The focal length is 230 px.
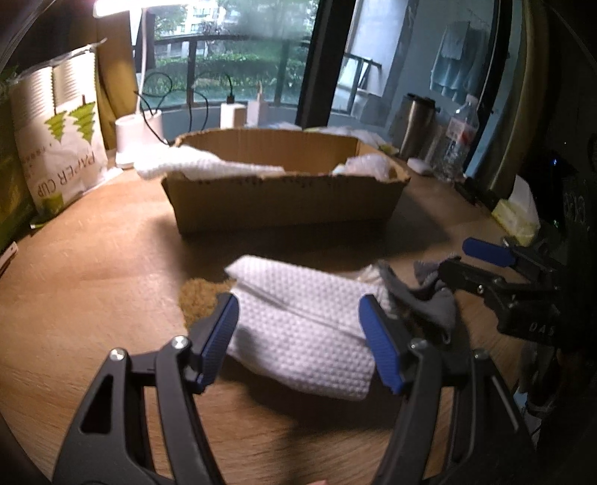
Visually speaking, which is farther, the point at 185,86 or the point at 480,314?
the point at 185,86

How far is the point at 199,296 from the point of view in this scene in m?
0.138

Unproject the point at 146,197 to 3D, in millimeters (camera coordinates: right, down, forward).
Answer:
(-190, -54, 243)

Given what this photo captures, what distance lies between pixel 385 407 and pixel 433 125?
1.842ft

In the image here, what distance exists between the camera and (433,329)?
6.71 inches

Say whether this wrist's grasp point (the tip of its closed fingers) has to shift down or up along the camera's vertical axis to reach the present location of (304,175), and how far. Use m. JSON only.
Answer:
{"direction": "up", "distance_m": 0.091}

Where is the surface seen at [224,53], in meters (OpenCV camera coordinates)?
(-0.169, -0.442, 0.385)

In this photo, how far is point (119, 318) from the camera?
5.26 inches

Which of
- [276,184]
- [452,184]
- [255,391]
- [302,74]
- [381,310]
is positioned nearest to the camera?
[381,310]

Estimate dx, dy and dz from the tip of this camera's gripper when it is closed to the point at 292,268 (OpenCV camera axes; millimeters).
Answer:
(-2, -16, 22)

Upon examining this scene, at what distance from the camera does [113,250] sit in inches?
6.97

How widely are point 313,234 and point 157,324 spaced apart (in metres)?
0.175

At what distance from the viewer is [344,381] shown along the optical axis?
10.6 centimetres

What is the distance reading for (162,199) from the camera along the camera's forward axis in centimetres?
24.6

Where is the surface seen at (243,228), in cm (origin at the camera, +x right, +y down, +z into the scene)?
(-5.3, -1.2, 22.7)

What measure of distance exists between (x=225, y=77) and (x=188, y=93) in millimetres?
97

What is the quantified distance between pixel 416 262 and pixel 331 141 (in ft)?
0.680

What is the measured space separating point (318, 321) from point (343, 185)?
13.5cm

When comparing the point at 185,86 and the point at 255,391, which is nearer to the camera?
the point at 255,391

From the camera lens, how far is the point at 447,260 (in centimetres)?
13.8

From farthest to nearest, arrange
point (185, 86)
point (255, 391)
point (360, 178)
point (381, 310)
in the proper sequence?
1. point (185, 86)
2. point (360, 178)
3. point (255, 391)
4. point (381, 310)

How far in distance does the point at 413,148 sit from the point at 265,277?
1.643 ft

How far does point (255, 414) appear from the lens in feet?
0.367

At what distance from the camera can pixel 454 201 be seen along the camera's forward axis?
0.382m

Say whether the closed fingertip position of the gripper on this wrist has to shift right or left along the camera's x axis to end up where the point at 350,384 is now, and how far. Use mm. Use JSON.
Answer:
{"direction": "right", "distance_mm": 31}

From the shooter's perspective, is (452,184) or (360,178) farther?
(452,184)

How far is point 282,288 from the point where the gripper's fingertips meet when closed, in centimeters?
1.6
